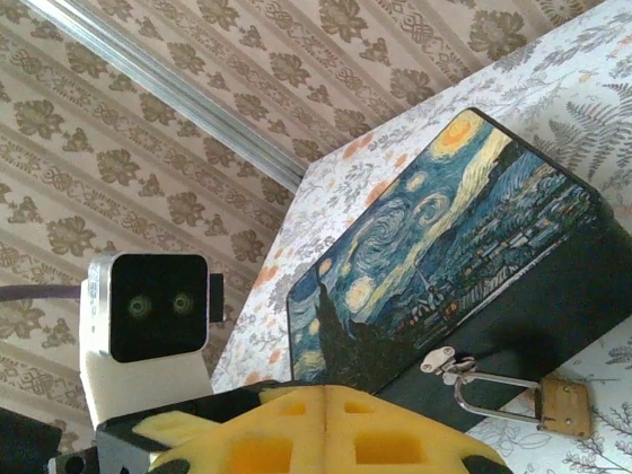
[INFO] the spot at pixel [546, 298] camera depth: 24 centimetres
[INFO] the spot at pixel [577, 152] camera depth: 35 centimetres
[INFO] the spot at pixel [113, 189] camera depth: 75 centimetres
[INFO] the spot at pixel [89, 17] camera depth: 75 centimetres
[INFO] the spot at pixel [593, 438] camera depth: 24 centimetres
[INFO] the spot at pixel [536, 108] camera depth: 42 centimetres
